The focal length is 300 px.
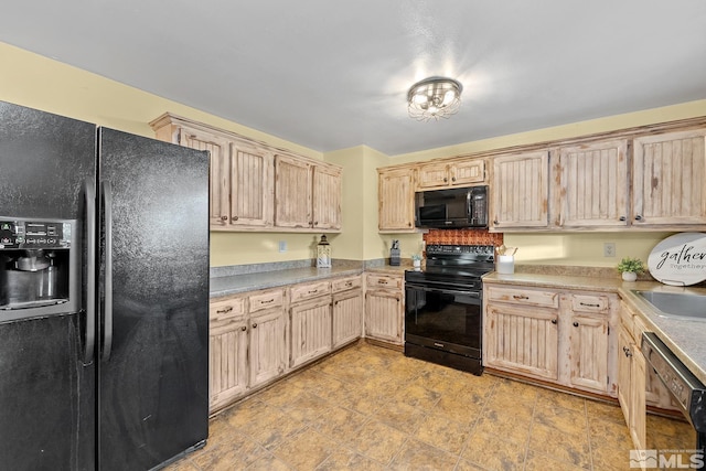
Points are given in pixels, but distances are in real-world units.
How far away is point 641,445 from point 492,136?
9.27 feet

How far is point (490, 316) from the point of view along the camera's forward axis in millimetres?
2818

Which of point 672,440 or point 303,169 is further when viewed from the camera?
point 303,169

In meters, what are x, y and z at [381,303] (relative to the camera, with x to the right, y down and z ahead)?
(0.32, 0.78, 3.47)

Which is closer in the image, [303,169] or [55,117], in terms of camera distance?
[55,117]

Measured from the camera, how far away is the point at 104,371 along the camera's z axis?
1480 millimetres

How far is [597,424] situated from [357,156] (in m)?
3.24

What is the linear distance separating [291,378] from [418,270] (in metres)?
1.64

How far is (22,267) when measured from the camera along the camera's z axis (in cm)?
130

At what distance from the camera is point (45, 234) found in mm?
1302

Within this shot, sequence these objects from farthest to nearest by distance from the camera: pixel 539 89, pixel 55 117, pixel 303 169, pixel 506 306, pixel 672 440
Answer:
pixel 303 169
pixel 506 306
pixel 539 89
pixel 55 117
pixel 672 440

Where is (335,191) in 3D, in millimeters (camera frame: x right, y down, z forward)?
(-209, -539, 3723)

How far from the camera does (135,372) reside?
5.19 feet

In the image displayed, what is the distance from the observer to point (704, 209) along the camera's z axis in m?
2.27

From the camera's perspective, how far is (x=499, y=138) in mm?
3383

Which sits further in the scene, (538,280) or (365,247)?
(365,247)

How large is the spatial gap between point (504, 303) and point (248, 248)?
8.30 feet

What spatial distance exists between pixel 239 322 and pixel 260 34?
1.91m

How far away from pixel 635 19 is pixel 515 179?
157 cm

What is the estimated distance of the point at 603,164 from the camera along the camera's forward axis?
2.62 meters

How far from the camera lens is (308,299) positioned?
2896 mm

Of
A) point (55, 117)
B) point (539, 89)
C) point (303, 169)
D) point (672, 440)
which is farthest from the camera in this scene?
point (303, 169)

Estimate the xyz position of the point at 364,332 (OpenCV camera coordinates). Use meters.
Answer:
(0.14, 1.14, 3.57)
